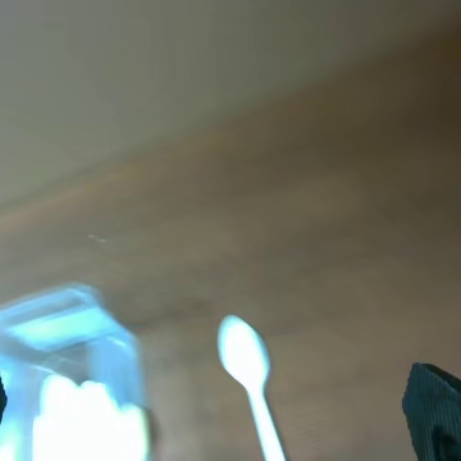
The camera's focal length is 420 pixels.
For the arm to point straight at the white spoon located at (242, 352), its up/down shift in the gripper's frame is 19.2 cm down.
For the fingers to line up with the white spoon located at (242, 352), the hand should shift 3.4 cm to the right.
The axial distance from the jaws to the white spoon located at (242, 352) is 22.9 cm.
